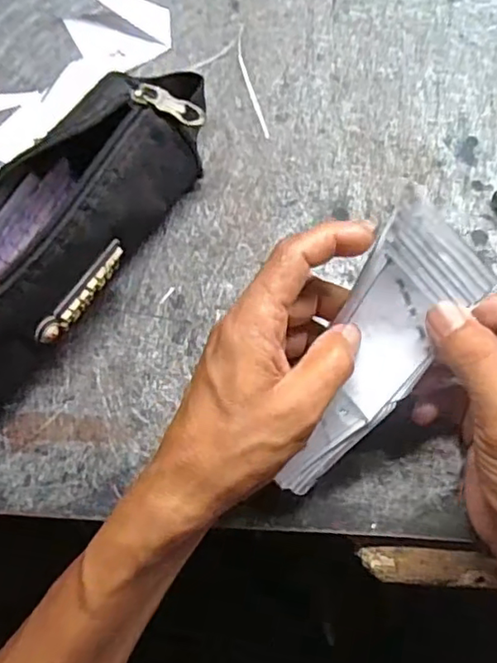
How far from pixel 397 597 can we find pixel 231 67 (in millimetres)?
435

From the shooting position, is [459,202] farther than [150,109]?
Yes

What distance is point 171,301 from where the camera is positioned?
1.243 feet

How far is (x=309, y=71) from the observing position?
43.0cm

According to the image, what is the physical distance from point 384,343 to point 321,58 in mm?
229

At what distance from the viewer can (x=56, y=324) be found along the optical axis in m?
0.34

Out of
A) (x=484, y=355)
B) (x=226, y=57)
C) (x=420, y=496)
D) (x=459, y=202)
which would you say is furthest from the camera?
(x=226, y=57)

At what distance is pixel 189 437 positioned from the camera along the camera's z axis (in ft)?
0.83

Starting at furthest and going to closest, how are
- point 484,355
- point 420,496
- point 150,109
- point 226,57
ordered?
1. point 226,57
2. point 150,109
3. point 420,496
4. point 484,355

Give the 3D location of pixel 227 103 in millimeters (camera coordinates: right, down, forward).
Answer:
(-12, -145, 427)

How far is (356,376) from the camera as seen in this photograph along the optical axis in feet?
0.99

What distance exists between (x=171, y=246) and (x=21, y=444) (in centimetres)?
15.1

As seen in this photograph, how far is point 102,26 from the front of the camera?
1.506 ft

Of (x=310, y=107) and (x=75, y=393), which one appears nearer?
(x=75, y=393)

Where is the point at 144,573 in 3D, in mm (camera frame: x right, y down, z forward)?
(-47, 110, 259)

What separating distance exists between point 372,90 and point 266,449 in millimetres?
276

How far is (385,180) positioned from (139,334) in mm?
183

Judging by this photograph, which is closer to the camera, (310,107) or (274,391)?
(274,391)

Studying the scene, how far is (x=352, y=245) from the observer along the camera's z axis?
10.90 inches

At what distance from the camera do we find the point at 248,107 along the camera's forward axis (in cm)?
42.4

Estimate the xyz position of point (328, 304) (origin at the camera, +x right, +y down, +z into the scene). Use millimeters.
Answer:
(40, -11, 300)

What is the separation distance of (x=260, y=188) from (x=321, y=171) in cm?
4.1

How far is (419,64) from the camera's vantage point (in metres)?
0.43
